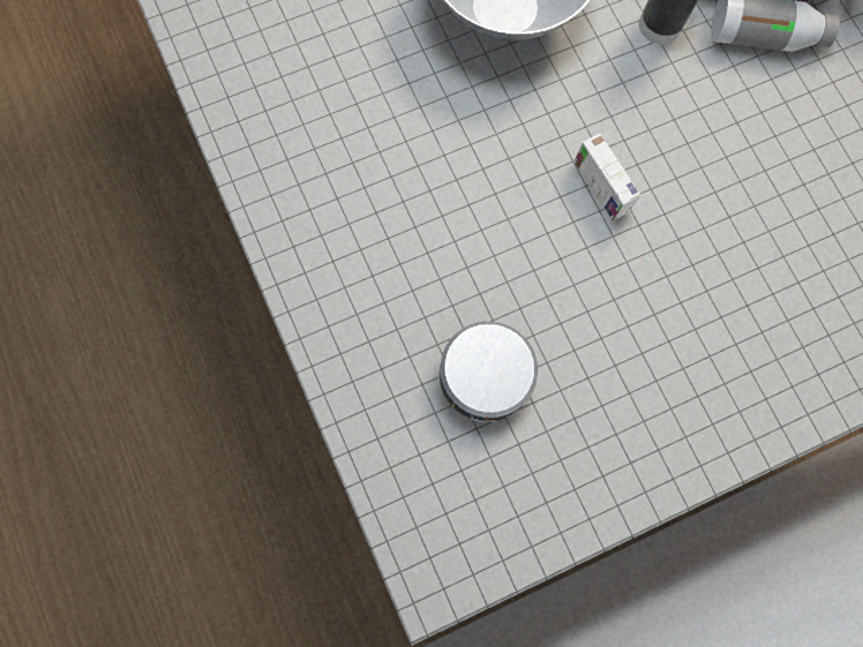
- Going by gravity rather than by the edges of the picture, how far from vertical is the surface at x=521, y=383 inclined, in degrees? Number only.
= 90
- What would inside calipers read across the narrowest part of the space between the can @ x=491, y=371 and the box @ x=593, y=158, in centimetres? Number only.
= 15.0
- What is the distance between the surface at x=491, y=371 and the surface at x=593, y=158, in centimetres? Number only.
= 21.9
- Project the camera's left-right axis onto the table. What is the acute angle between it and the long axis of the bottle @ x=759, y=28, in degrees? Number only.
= 7
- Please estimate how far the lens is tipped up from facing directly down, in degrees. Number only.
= 14
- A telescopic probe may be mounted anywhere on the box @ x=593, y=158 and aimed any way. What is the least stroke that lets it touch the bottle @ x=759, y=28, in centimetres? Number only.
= 17.0
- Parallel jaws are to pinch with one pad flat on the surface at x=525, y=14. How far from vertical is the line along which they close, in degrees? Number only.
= 0
